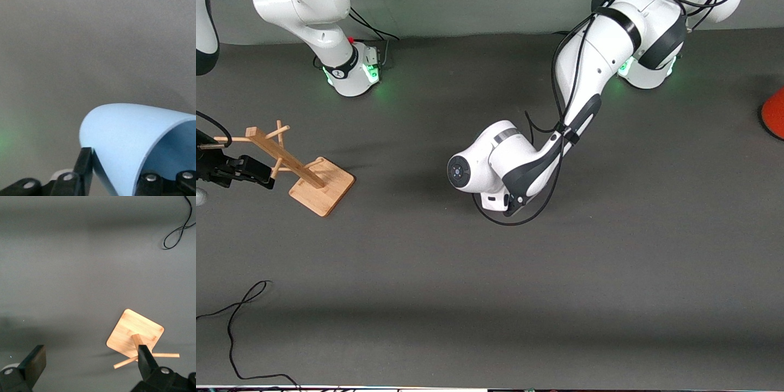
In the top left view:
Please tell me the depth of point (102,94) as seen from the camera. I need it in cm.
24.1 cm
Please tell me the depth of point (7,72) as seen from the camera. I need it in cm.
35.7 cm
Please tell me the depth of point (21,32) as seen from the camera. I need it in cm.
32.0 cm
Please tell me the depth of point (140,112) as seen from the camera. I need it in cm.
15.6 cm
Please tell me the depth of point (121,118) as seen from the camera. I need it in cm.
15.3 cm
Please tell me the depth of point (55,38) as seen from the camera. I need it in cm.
27.8 cm
